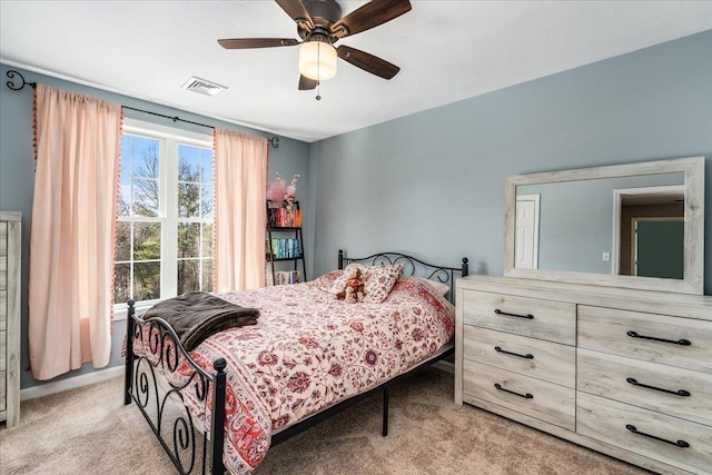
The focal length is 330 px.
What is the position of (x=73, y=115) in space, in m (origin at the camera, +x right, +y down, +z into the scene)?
(-2.32, -1.01, 2.71)

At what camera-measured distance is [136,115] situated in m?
3.09

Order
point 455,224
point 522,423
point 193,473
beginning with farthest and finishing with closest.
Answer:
point 455,224, point 522,423, point 193,473

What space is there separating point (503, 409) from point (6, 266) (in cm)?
345

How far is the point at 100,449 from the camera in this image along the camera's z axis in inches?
76.9

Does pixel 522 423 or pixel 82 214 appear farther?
pixel 82 214

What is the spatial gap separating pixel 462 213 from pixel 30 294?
3.59 meters

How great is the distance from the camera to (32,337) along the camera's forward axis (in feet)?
8.31

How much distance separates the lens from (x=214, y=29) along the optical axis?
2045 mm

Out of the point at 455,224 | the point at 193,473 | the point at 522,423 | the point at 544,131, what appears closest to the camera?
the point at 193,473

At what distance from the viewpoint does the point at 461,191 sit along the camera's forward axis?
3088mm

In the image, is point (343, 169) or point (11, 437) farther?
point (343, 169)

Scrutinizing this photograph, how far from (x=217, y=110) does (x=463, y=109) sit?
247 centimetres

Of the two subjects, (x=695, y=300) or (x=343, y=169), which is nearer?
(x=695, y=300)

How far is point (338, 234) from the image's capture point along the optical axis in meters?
4.22

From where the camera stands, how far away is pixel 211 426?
1.37 meters

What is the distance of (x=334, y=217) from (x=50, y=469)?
3.23m

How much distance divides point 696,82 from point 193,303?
3.57 m

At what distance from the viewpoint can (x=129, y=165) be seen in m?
3.17

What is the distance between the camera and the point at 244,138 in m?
3.79

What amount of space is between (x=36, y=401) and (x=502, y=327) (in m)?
3.55

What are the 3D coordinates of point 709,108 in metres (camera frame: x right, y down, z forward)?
(2.15, -0.79, 2.00)

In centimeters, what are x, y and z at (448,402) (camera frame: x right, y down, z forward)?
(73, 129, 257)
